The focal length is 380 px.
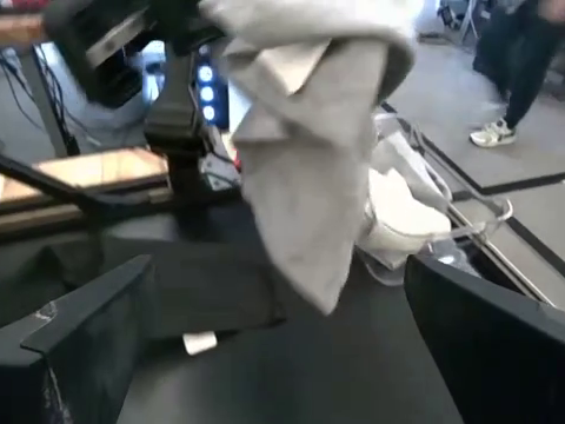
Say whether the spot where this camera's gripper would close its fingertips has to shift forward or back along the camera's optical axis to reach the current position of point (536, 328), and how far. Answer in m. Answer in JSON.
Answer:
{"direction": "back", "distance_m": 0.041}

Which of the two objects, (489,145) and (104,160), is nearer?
(104,160)

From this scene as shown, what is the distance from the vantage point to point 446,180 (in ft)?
6.764

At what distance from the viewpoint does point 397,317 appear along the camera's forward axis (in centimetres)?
48.0

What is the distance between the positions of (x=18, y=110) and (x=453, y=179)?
8.717 feet

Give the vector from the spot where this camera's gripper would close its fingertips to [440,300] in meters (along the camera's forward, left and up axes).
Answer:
(-0.016, -0.035, -0.004)

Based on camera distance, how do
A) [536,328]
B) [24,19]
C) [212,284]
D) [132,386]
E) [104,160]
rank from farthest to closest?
[24,19]
[104,160]
[212,284]
[132,386]
[536,328]

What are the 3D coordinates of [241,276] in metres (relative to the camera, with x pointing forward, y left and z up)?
(0.483, 0.052, -0.081)

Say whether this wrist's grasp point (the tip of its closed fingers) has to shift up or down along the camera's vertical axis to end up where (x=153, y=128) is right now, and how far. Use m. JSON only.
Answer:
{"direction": "up", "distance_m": 0.131}

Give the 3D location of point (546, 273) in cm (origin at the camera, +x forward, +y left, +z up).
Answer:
(164.5, -107.9, -25.3)

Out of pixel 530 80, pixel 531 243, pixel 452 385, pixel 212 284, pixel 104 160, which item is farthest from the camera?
pixel 530 80

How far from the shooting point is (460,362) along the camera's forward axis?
0.087 meters

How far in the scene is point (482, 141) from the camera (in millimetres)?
2369

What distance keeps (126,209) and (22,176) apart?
0.144m

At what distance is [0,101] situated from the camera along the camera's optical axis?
239.5cm

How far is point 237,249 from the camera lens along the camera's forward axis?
504 mm

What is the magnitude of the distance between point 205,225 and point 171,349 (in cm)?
19.9

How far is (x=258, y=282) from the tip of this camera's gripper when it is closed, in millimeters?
380

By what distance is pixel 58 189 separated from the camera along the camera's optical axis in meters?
0.503

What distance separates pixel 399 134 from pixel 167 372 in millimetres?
484

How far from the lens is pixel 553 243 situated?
5.843 feet

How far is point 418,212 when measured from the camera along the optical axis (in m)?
0.516

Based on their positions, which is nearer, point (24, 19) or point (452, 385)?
point (452, 385)

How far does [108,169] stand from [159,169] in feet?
0.307

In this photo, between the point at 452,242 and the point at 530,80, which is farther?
the point at 530,80

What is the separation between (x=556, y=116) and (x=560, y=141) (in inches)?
14.51

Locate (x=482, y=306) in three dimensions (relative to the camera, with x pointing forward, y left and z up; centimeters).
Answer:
(8.0, -4.0, -1.9)
